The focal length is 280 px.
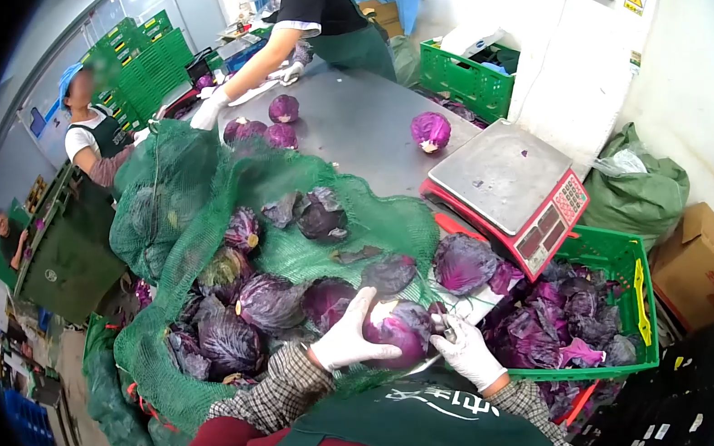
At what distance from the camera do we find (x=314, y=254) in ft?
2.040

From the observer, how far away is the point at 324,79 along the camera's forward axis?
111.7 cm

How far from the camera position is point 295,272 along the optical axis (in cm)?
60.5

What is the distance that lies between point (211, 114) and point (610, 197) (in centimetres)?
154.5

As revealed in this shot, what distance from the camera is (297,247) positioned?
64.2 centimetres

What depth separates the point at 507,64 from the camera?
122.2 centimetres

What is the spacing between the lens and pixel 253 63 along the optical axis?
696mm

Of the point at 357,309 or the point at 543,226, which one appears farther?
the point at 543,226

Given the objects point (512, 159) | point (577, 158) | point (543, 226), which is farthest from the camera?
point (577, 158)

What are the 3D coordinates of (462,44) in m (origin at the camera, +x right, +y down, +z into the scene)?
(0.529, -0.983, 1.198)

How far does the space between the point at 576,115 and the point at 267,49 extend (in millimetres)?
1192

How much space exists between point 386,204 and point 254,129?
1.789 ft

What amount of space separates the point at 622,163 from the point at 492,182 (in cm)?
85.2

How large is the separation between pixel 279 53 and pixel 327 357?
806 millimetres

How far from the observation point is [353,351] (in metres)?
0.363

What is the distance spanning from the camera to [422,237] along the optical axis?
0.541 meters

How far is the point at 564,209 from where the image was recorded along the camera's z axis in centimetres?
49.0

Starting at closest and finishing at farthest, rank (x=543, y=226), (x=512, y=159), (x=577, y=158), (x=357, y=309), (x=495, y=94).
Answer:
(x=357, y=309) → (x=543, y=226) → (x=512, y=159) → (x=577, y=158) → (x=495, y=94)

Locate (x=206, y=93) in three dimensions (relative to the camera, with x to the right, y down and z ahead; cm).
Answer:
(-90.0, -74.9, 132.1)

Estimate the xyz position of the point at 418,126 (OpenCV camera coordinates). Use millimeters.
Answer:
(150, -248, 667)

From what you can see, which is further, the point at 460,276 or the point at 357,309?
the point at 460,276

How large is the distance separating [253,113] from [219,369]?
3.544ft
